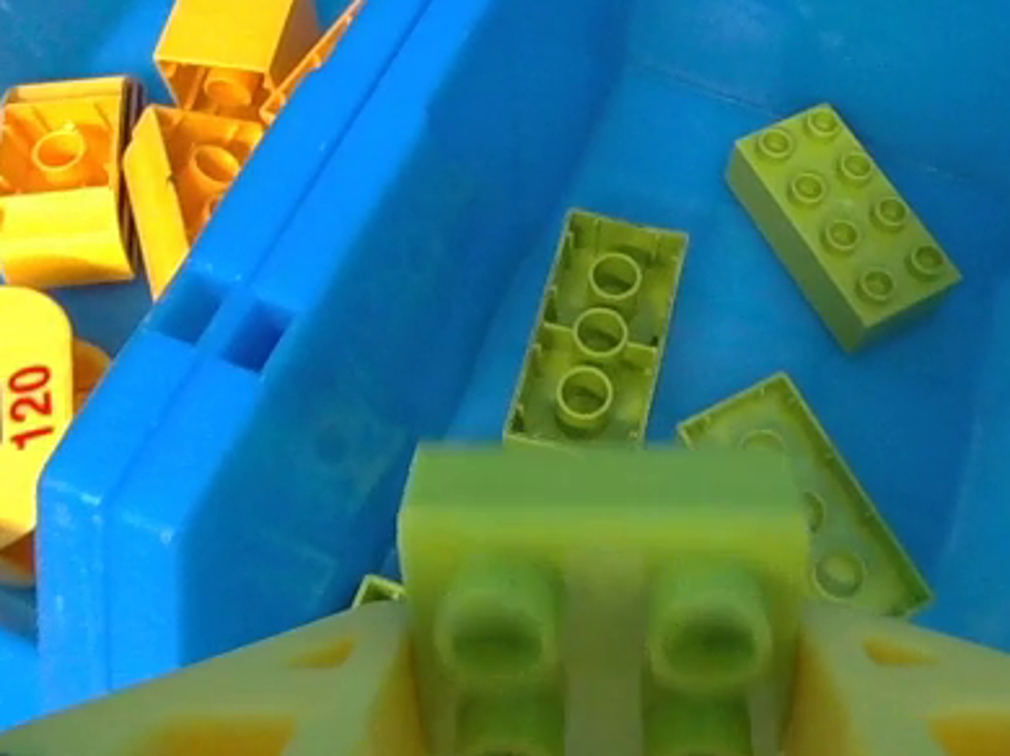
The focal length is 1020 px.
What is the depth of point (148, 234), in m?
0.244
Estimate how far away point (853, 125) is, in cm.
29.3
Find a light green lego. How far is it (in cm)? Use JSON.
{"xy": [840, 226], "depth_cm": 26.6}
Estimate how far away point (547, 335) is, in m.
0.247
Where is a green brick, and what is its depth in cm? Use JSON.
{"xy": [594, 355], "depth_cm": 24.0}
